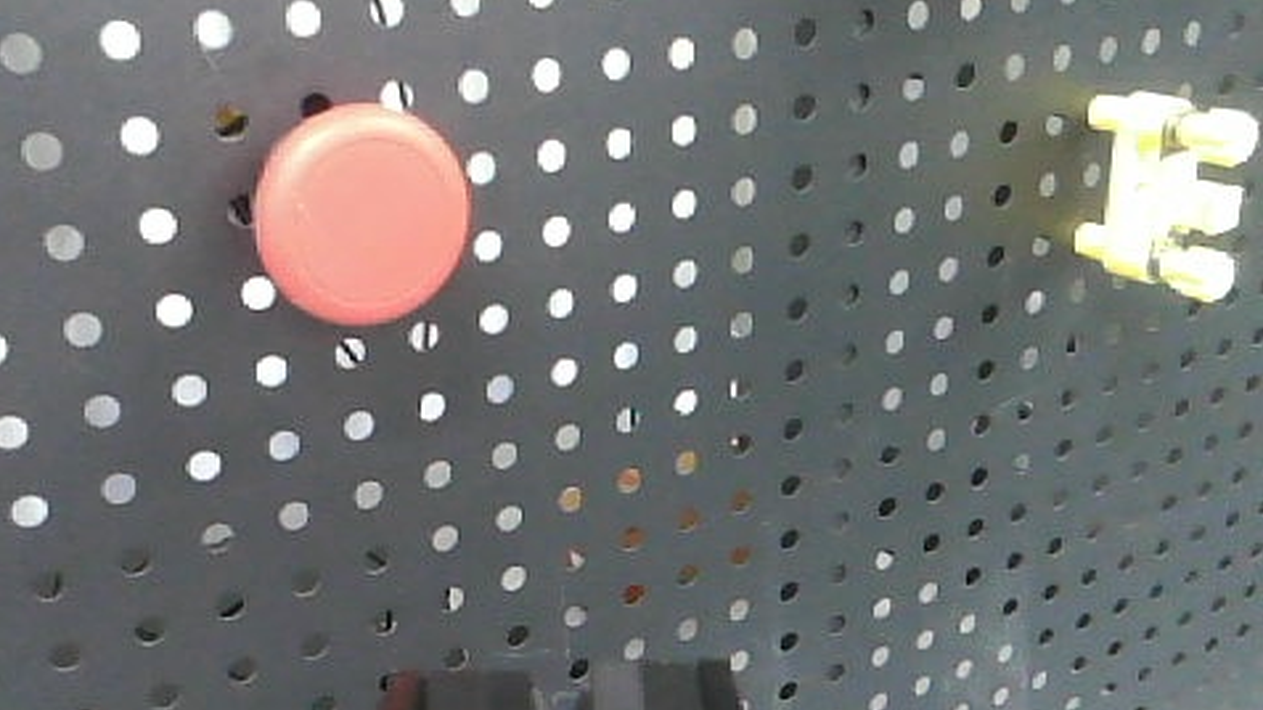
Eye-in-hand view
the red button how wide
That'd be about 3.9 cm.

I'd like the distance from the camera to the red button.
Depth: 22.5 cm.

